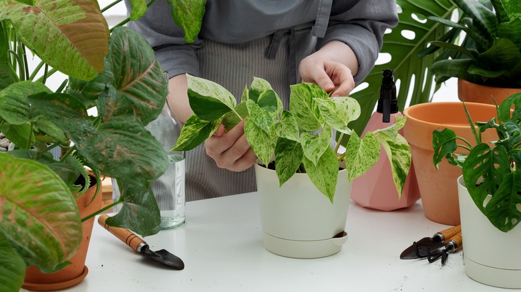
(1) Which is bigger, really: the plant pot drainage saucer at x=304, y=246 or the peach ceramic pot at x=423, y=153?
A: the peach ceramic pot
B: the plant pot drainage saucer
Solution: A: the peach ceramic pot
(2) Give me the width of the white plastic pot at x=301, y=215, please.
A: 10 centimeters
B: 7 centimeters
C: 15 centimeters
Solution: C: 15 centimeters
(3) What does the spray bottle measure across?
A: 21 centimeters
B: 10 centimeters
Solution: B: 10 centimeters
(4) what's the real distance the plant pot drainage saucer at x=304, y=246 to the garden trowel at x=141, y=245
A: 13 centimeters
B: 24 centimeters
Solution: B: 24 centimeters
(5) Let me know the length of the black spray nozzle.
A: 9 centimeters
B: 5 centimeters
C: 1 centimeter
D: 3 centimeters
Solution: A: 9 centimeters
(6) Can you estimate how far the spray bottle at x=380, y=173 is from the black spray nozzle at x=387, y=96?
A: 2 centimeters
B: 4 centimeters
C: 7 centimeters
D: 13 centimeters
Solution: D: 13 centimeters
